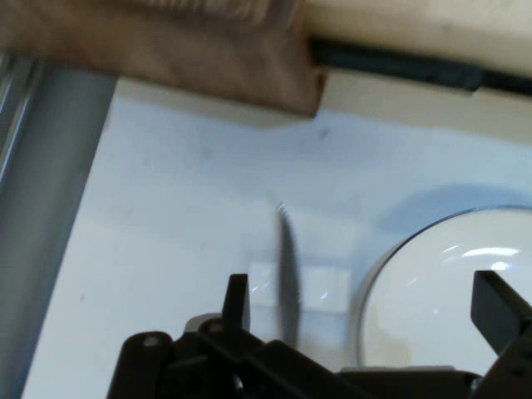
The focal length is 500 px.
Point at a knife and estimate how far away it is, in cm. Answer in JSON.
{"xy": [288, 283], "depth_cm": 35.4}
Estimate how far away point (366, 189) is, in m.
0.373
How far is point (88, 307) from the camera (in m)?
0.392
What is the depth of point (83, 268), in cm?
40.0
